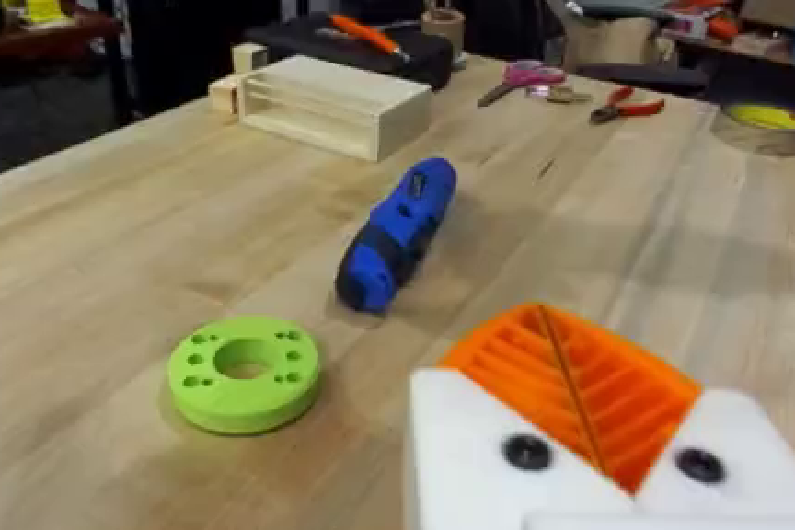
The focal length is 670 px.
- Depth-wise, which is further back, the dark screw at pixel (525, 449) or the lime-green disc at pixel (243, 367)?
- the lime-green disc
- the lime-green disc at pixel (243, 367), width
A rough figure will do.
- 3in
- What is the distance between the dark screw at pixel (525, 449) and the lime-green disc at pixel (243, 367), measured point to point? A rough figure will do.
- 13in
